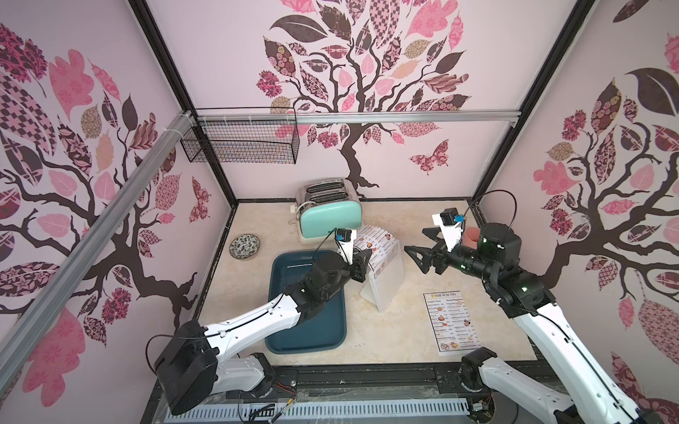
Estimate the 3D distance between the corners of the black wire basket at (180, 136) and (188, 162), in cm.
8.3
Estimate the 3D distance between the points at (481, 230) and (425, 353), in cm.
50.1
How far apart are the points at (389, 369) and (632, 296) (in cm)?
63.6
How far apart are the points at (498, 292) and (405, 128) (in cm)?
74.3
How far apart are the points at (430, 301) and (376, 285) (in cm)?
25.8
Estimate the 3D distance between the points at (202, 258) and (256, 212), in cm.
34.2
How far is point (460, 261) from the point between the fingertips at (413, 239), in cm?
13.2
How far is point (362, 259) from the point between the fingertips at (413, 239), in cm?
14.4
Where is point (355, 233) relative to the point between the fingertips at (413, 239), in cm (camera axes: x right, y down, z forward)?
-15.1, -1.4, 1.0
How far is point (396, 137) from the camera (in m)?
1.05
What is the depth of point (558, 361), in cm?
42.7
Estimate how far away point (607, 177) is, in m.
0.66
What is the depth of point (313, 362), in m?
0.80
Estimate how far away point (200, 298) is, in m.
0.97
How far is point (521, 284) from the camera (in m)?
0.47
